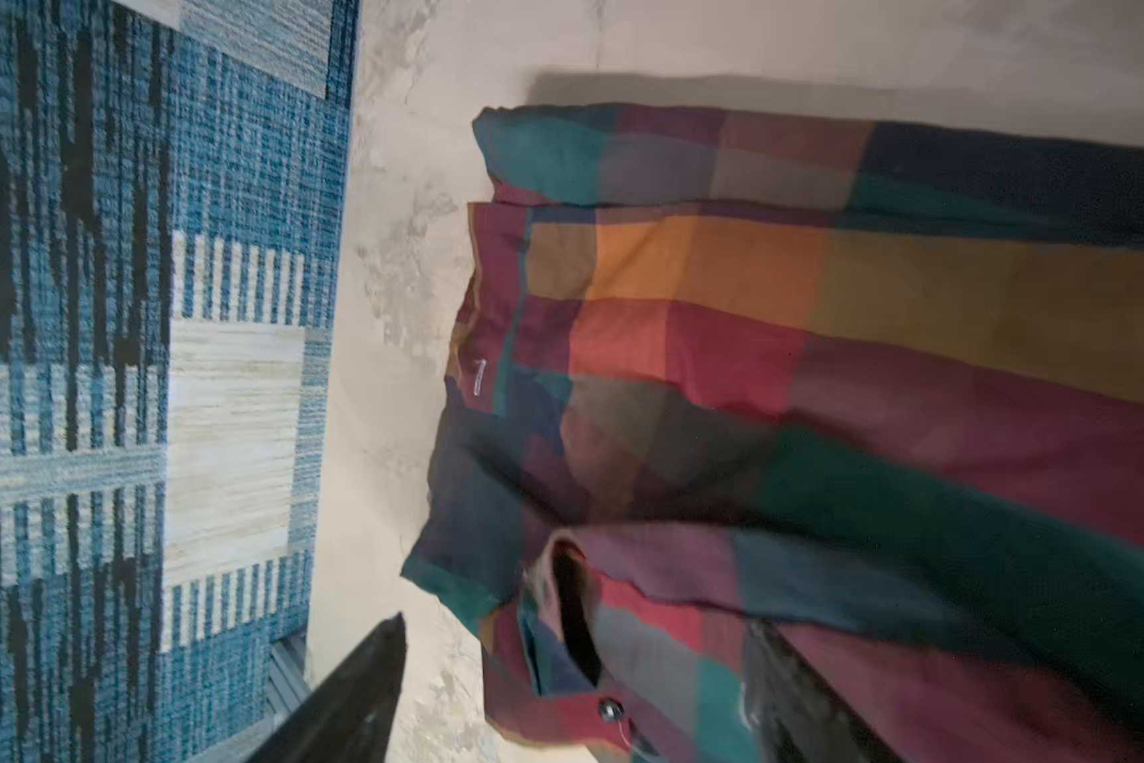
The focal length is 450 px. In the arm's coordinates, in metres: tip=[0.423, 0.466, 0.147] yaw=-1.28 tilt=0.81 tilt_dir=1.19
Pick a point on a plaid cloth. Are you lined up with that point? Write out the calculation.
Plaid cloth: pixel (919, 384)
Where the gripper would land, going straight down: (689, 564)
Error right in the picture: about 0.057 m
Error up in the picture: about 0.053 m
Picture right, in the arm's axes = (cos(yaw), sin(yaw)) = (cos(-1.28), sin(-1.28)) = (0.287, -0.958)
Picture up, in the arm's axes = (-sin(yaw), cos(yaw)) = (0.958, 0.287)
Move = error right * picture right + error up * picture up = 0.057 * (0.287, -0.958) + 0.053 * (0.958, 0.287) = (0.067, -0.039) m
Target = tip + move = (0.423, 0.466) + (0.067, -0.039) = (0.490, 0.427) m
Length of the move = sqrt(0.067^2 + (-0.039)^2) = 0.078 m
Lined up (within 0.02 m)? 0.078 >= 0.02, so no
